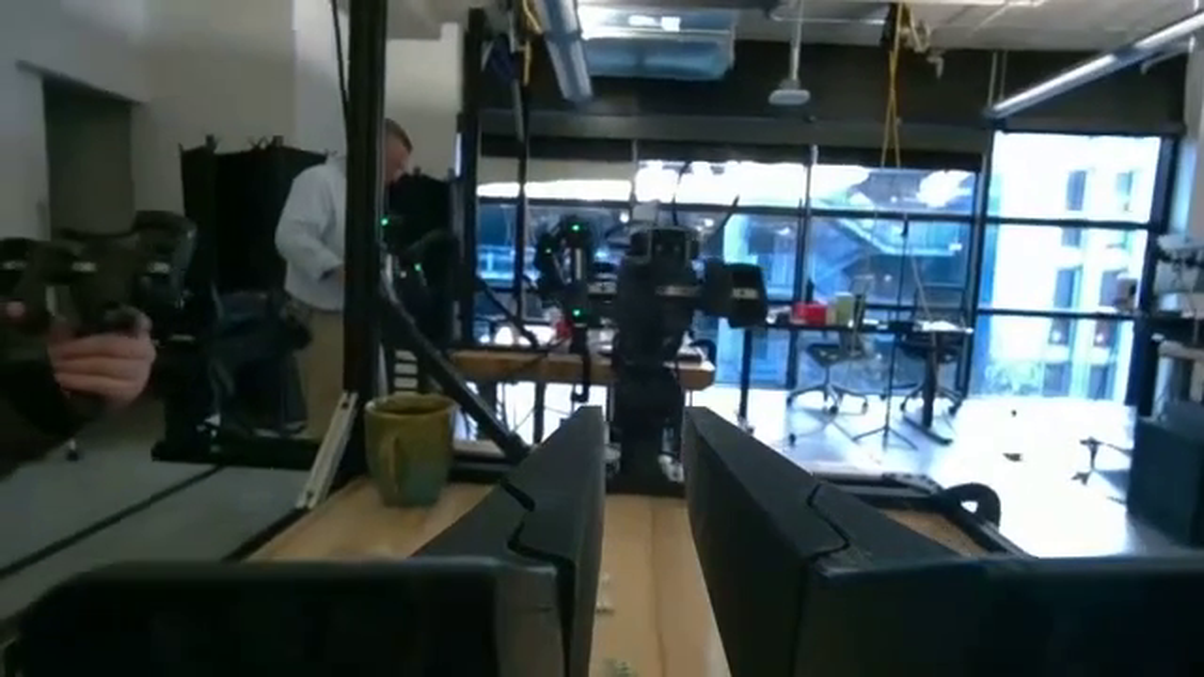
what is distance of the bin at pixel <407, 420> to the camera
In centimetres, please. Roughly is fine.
Roughly 64 cm.
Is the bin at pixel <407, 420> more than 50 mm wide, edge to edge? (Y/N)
Y
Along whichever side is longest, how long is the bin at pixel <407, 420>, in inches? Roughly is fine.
I'd put the bin at pixel <407, 420> at 5 in.
